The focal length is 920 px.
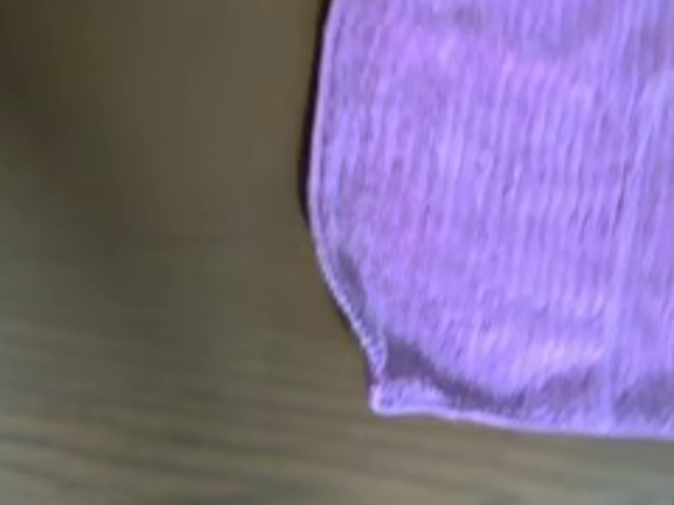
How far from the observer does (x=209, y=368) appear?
0.30 metres

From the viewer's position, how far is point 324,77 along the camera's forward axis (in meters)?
0.31

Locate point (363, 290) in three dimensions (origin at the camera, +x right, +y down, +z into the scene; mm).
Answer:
(9, 13, 329)

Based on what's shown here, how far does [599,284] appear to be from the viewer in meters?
0.39

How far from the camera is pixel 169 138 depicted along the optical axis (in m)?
0.28

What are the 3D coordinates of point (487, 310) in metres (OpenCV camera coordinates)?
(0.057, 0.021, 0.360)

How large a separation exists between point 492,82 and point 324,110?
0.253 feet

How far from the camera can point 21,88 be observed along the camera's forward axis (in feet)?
0.85

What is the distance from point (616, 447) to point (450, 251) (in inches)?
5.06

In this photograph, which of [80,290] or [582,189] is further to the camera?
[582,189]

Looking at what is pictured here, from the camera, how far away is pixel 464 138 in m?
0.35

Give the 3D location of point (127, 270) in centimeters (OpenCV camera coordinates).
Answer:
(-6.6, 0.5, 28.3)

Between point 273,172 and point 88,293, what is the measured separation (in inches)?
2.88

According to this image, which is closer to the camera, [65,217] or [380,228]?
[65,217]

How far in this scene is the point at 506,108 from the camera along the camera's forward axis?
1.169ft

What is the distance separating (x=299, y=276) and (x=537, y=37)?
0.14 m

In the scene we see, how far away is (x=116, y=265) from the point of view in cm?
28.1

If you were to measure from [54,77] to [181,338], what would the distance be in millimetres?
92

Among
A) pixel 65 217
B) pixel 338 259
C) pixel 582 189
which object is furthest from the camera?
pixel 582 189

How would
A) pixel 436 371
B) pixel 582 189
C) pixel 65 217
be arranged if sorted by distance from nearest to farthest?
pixel 65 217
pixel 436 371
pixel 582 189

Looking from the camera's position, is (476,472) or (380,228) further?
(476,472)

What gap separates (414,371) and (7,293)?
150 mm

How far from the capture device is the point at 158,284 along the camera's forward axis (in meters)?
0.29
